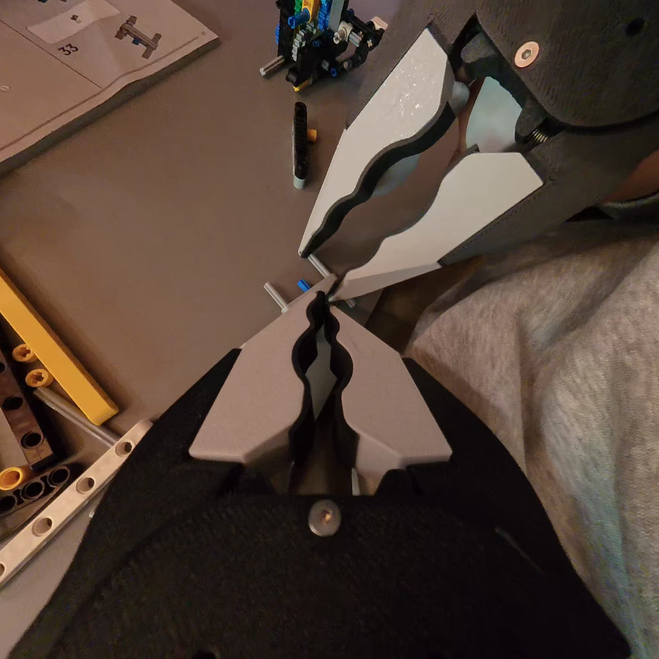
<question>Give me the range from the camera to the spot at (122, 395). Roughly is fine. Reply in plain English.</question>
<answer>I'd say 12 cm.</answer>
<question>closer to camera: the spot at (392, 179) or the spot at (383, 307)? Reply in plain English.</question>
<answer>The spot at (392, 179) is closest.</answer>
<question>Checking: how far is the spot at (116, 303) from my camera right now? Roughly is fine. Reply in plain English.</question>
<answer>I'd say 13 cm.</answer>
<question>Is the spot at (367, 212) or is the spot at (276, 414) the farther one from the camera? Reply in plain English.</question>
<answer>The spot at (367, 212) is the more distant one.</answer>
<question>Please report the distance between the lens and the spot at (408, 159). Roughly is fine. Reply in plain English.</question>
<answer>About 14 cm from the camera.</answer>
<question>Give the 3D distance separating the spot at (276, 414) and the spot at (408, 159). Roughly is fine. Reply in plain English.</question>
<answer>Roughly 14 cm.</answer>
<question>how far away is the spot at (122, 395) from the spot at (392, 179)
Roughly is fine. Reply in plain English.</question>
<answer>roughly 17 cm</answer>
